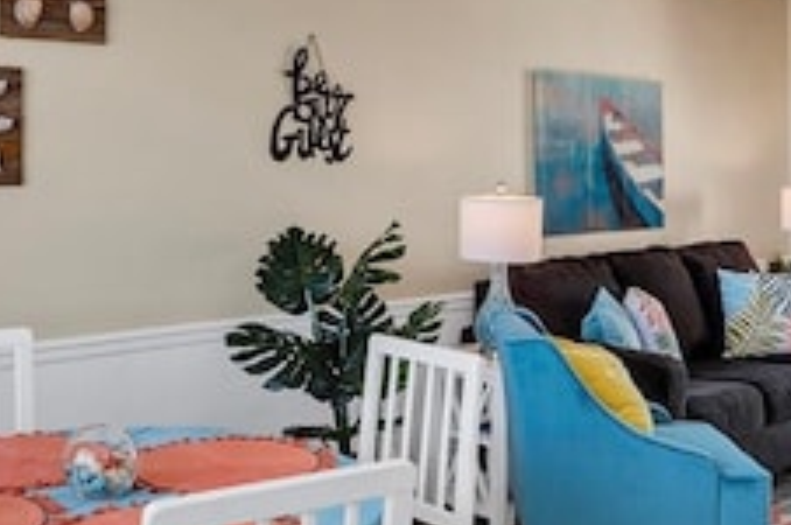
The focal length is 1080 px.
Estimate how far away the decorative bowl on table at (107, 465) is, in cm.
219.9
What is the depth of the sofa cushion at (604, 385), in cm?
330.1
